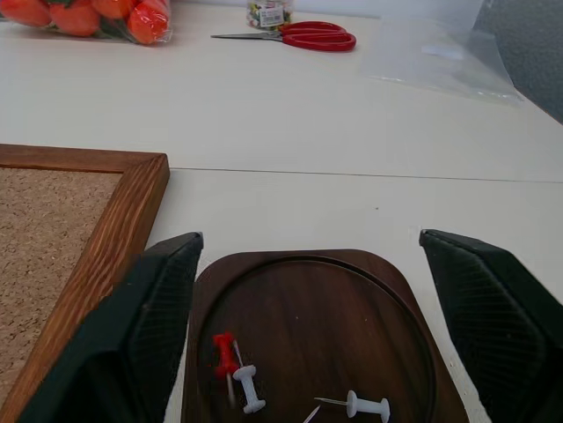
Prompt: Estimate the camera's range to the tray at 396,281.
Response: 0.154 meters

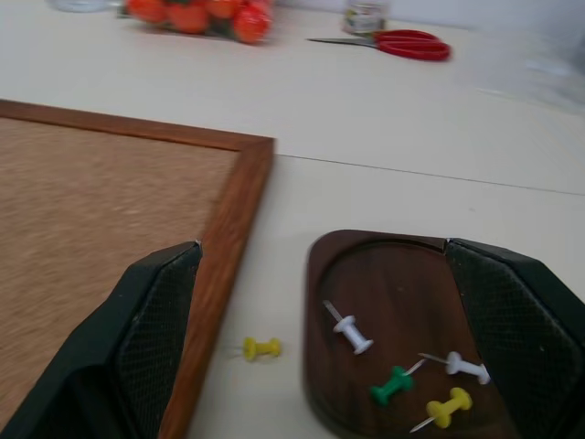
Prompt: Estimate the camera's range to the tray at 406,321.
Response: 0.144 meters

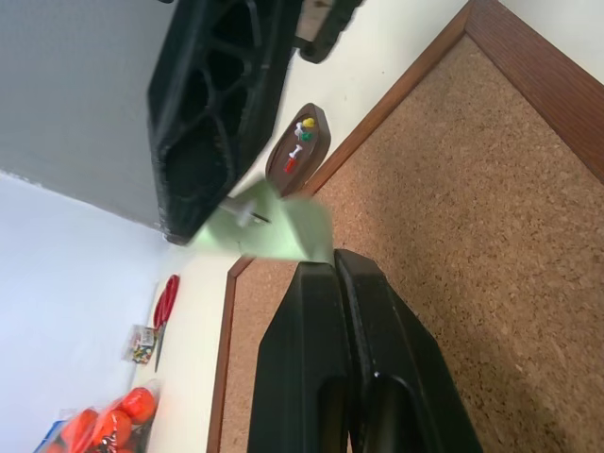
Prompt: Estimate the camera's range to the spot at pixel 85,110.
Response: 0.646 meters

